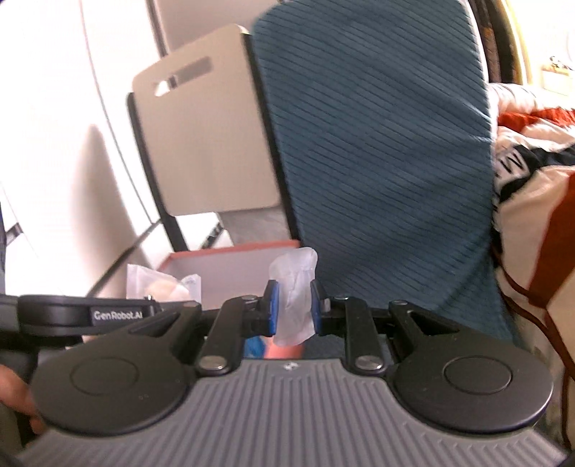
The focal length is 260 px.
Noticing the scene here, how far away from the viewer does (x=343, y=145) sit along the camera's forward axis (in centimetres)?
39.2

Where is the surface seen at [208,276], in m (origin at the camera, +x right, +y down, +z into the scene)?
(-0.187, 0.119, 0.570)

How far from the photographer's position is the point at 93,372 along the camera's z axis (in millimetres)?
42

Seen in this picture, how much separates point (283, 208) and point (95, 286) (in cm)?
50.7

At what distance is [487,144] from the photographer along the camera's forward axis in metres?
0.330

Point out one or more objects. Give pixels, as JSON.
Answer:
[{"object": "clear crumpled plastic pouch", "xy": [295, 287]}]

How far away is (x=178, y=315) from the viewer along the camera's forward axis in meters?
0.080

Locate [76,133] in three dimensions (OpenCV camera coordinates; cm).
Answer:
(-53.8, -22.5, 46.7)

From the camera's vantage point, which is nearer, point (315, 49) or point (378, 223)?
point (315, 49)

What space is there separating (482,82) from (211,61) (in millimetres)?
465

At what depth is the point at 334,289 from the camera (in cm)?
50.5

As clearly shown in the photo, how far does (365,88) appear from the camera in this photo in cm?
35.2

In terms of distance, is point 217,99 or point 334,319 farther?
point 217,99

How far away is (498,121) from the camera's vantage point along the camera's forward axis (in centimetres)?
42.3

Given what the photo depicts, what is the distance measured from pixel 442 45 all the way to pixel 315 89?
22.2 cm

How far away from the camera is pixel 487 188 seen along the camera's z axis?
35.8cm

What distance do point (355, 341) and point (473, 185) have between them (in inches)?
16.75

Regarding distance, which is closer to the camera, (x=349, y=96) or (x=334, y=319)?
(x=334, y=319)
